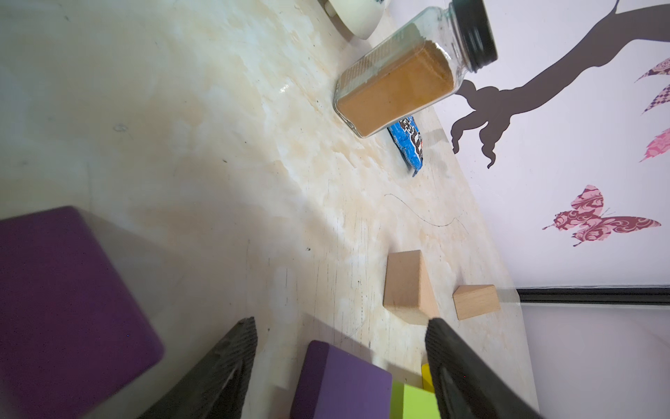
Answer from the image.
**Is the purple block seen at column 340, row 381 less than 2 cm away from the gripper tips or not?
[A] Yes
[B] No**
[B]

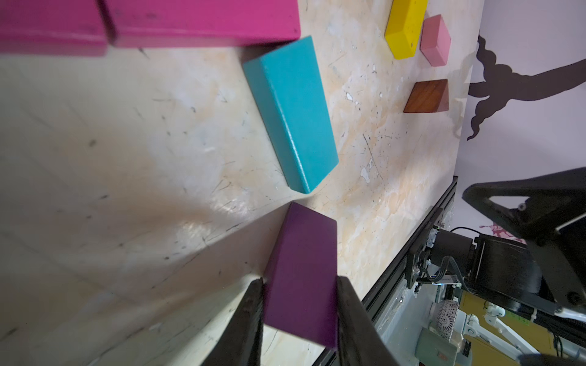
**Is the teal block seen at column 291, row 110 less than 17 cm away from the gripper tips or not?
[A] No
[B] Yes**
[B]

